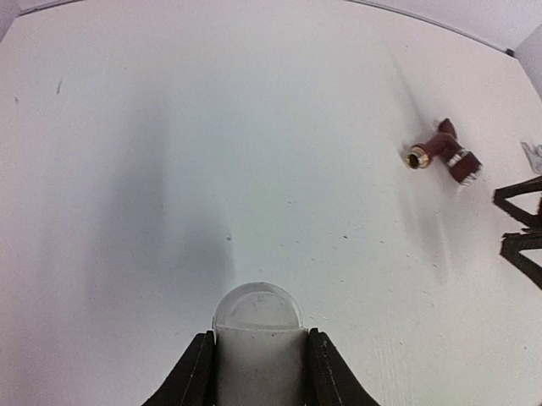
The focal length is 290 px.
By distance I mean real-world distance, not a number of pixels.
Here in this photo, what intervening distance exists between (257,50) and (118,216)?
0.242 meters

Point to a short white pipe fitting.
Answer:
(258,317)

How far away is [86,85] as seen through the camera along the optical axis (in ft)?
0.865

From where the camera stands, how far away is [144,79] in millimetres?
276

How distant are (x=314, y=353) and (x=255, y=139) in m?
0.222

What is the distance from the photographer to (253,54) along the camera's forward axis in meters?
0.310

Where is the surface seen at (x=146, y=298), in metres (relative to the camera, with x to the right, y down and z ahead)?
(-0.093, 0.080, 0.208)

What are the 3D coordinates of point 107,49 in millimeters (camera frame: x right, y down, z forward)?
(-191, -182, 285)

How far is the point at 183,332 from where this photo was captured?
20.4 cm

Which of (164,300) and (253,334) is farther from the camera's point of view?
(164,300)

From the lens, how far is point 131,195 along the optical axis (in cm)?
23.3

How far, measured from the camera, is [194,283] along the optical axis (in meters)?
0.219

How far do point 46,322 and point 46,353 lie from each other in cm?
2.9

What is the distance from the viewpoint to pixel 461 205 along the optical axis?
28.9cm

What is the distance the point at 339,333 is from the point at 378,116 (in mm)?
239

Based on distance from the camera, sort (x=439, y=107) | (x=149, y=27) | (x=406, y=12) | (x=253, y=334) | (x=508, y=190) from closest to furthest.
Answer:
(x=253, y=334), (x=508, y=190), (x=149, y=27), (x=439, y=107), (x=406, y=12)

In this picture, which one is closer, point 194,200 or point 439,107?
point 194,200

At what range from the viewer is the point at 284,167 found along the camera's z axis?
0.870 ft
